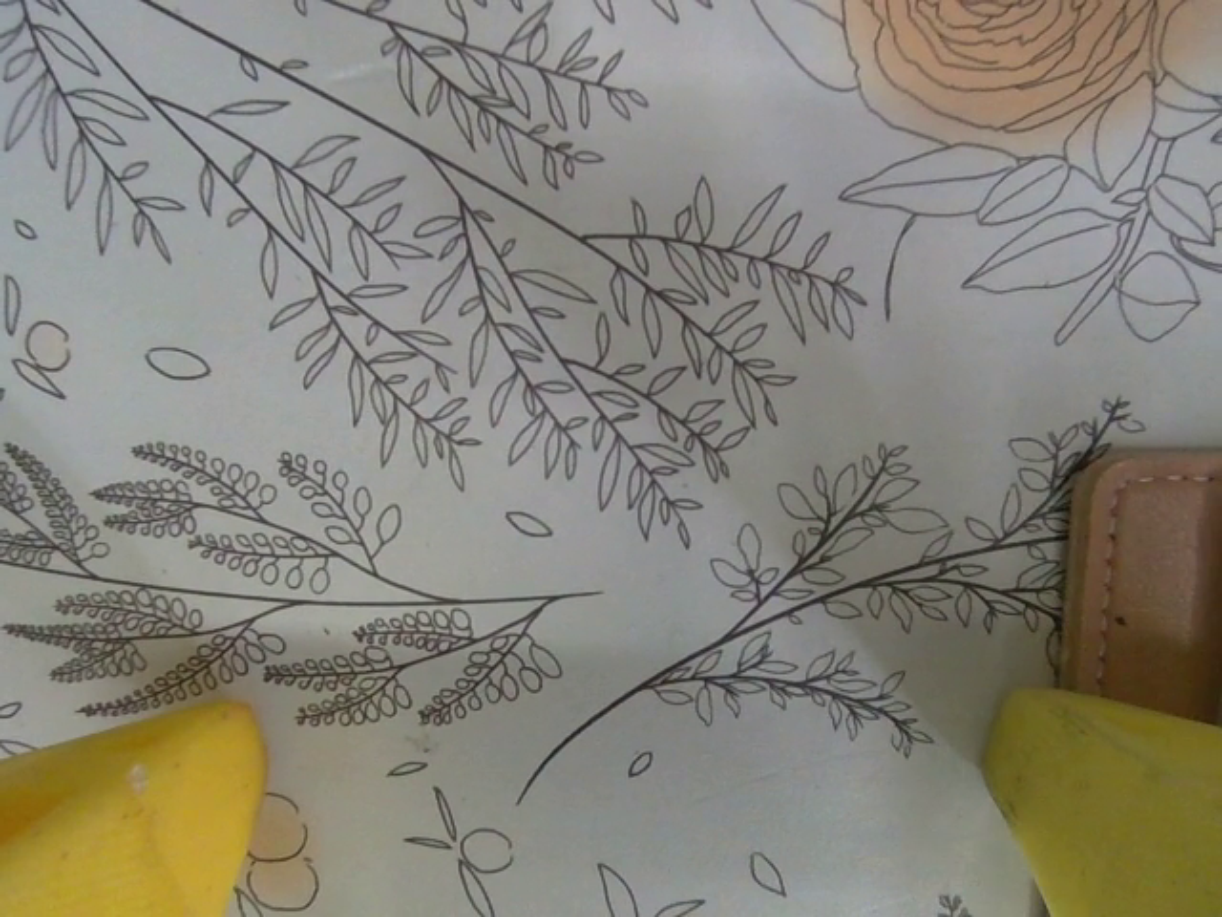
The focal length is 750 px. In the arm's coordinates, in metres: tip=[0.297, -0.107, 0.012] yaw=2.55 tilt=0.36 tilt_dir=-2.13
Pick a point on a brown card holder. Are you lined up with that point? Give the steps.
Brown card holder: pixel (1142, 600)
Where the gripper would land: (631, 731)
Offset right in the image ≈ 0.062 m
Offset up in the image ≈ 0.017 m
Image right, in the arm's axes = (cos(yaw), sin(yaw)) = (cos(2.55), sin(2.55)) = (-0.830, 0.558)
Image up, in the arm's axes = (-sin(yaw), cos(yaw)) = (-0.558, -0.830)
Move = offset right × image right + offset up × image up = 0.062 × (-0.830, 0.558) + 0.017 × (-0.558, -0.830) = (-0.061, 0.020) m
New position = tip + move = (0.297, -0.107) + (-0.061, 0.020) = (0.236, -0.087) m
Length of the move = √((-0.061)² + 0.020²) = 0.064 m
Lined up (within 0.02 m)? 0.064 ≥ 0.02, so no
